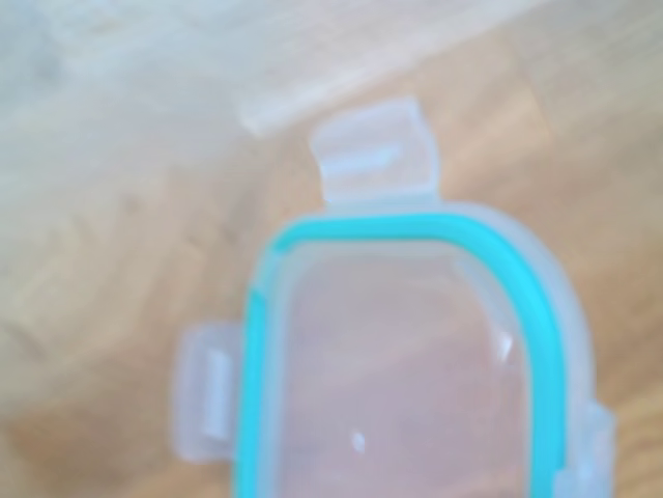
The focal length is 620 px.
<question>how far is it the surface at (414, 209) to the surface at (262, 147)
Report lengths in centimetres. Digits only.</question>
<answer>6.1</answer>
<question>Measure how far the surface at (243, 467) and the surface at (274, 93) are from each other. Report lengths in centimetres. Digits only.</question>
<answer>13.9</answer>
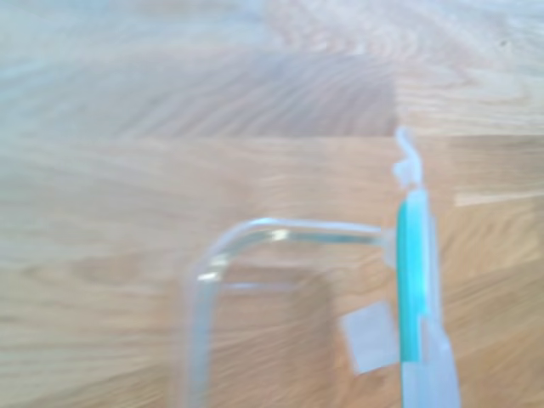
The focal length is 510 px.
<question>how far is it the surface at (52, 57) to the surface at (43, 386)
Report lengths in centimetres. Digits only.</question>
<answer>13.8</answer>
<question>Measure how far the surface at (311, 110) and the surface at (113, 280) are from each other. Report lengths in centimetres. Digits only.</question>
<answer>15.0</answer>
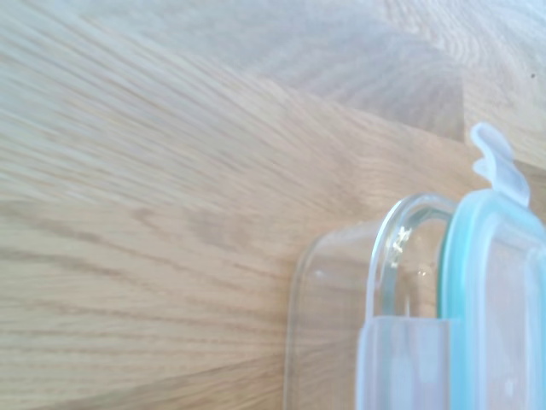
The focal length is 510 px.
<question>how far is it the surface at (80, 303) to the surface at (232, 186)
Report lengths in centimetres. Digits only.</question>
<answer>6.5</answer>
<question>Measure how far the surface at (520, 14) and the surface at (336, 136) are from each other. Report lengths in centimetres. Digits only.</question>
<answer>30.1</answer>
